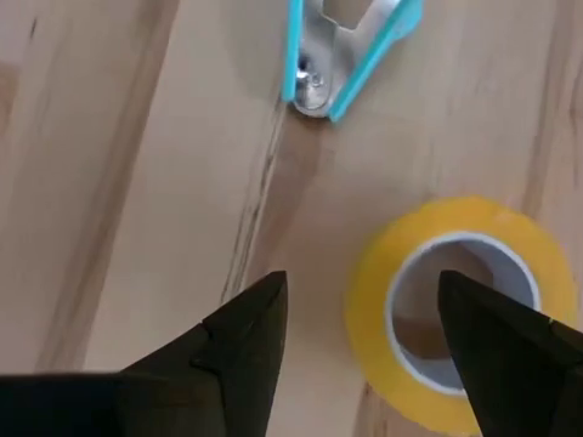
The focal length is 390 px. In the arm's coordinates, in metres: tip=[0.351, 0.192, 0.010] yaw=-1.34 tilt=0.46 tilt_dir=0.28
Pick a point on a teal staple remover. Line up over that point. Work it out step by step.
Teal staple remover: at (341, 55)
Going straight down, the gripper lands at: (371, 285)
Error right in the picture ≈ -0.008 m
Error up in the picture ≈ 0.074 m
Picture right, in the arm's axes = (cos(yaw), sin(yaw)) = (cos(-1.34), sin(-1.34)) = (0.229, -0.973)
Picture up, in the arm's axes = (-sin(yaw), cos(yaw)) = (0.973, 0.229)
Move = error right × picture right + error up × picture up = -0.008 × (0.229, -0.973) + 0.074 × (0.973, 0.229) = (0.070, 0.025) m
New position = tip + move = (0.351, 0.192) + (0.070, 0.025) = (0.421, 0.217) m
Distance to move = √(0.070² + 0.025²) = 0.074 m
Already lined up (within 0.02 m)? 0.074 ≥ 0.02, so no
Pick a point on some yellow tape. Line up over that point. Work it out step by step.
Yellow tape: at (378, 299)
Going straight down, the gripper lands at: (371, 285)
Error right in the picture ≈ 0.001 m
Error up in the picture ≈ -0.003 m
Picture right, in the arm's axes = (cos(yaw), sin(yaw)) = (cos(-1.34), sin(-1.34)) = (0.229, -0.973)
Picture up, in the arm's axes = (-sin(yaw), cos(yaw)) = (0.973, 0.229)
Move = error right × picture right + error up × picture up = 0.001 × (0.229, -0.973) + (-0.003) × (0.973, 0.229) = (-0.003, -0.002) m
New position = tip + move = (0.351, 0.192) + (-0.003, -0.002) = (0.348, 0.190) m
Distance to move = √((-0.003)² + (-0.002)²) = 0.004 m
Already lined up (within 0.02 m)? 0.004 < 0.02, so yes
